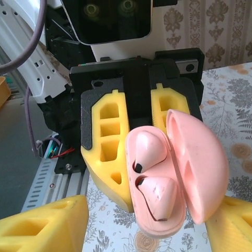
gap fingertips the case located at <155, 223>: 17 millimeters
